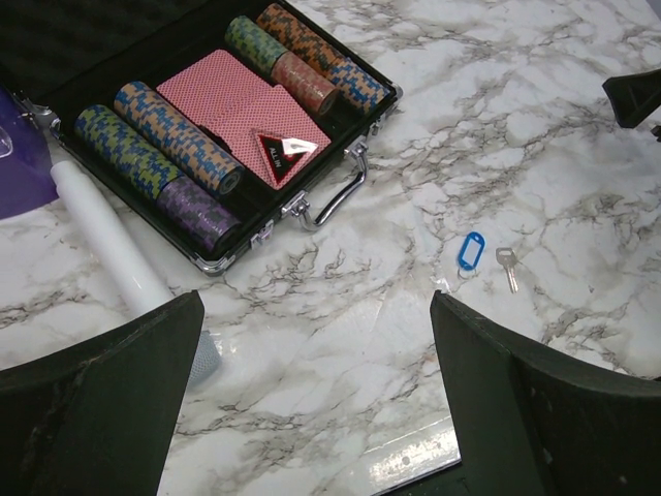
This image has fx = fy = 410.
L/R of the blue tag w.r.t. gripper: right
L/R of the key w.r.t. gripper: right
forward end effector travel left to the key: 20.2 cm
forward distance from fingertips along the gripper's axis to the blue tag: 20.3 cm
